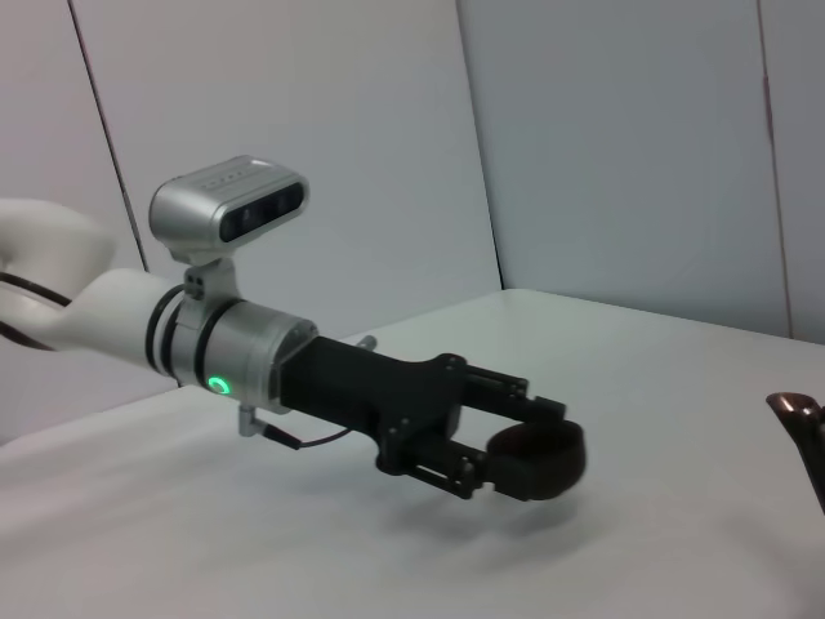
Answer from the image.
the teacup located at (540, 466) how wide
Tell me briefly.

roughly 5 cm

